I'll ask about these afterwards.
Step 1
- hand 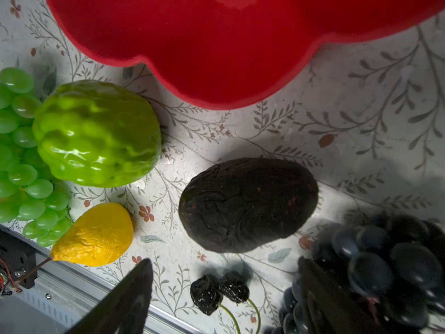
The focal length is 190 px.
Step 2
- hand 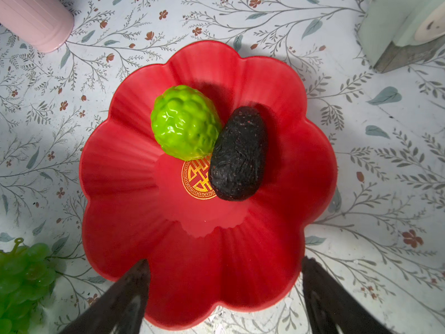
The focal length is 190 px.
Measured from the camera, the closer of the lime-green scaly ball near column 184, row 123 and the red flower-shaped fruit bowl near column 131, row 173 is the lime-green scaly ball.
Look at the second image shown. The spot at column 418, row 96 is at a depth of 18.7 cm.
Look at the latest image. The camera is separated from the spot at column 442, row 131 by 17.6 cm.
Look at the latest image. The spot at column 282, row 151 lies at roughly 19.1 cm from the camera.
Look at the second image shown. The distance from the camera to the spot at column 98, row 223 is 19.9 cm.
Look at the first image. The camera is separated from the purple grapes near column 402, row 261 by 8.8 cm.
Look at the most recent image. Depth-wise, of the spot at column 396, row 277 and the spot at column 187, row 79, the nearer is the spot at column 396, row 277.
